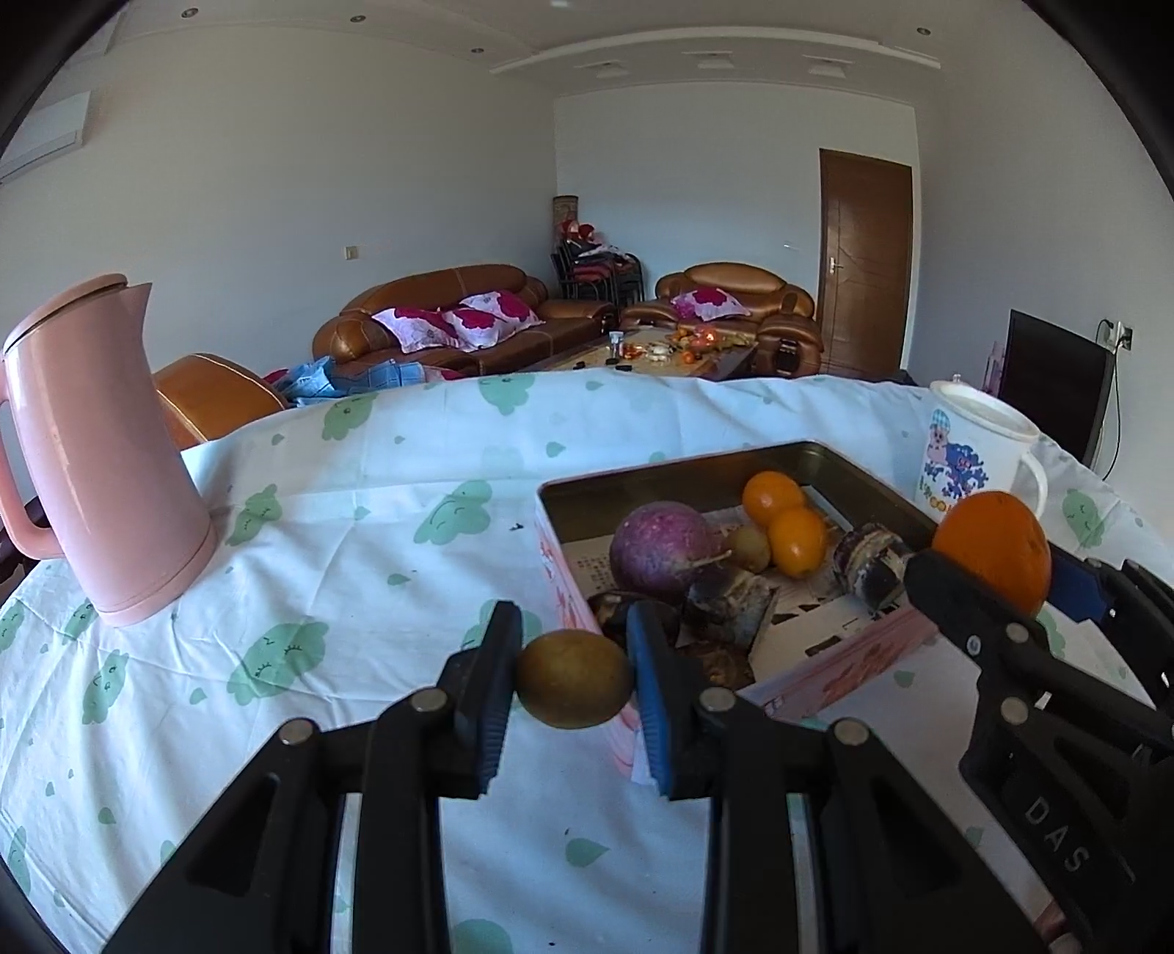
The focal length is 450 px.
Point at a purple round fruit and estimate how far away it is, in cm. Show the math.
Pixel: (666, 541)
Edges: (623, 520), (693, 578)
Apparent size = √((693 − 623)² + (578 − 520)²) = 91 px
Actual size ≈ 4.2 cm
Depth = focal length × actual size ÷ apparent size = 450 × 4.2 ÷ 91 = 20.8 cm
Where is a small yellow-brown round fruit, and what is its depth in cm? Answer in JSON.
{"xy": [572, 677], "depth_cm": 9.6}
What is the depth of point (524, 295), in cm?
331.7
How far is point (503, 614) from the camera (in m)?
0.11
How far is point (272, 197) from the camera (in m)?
1.64
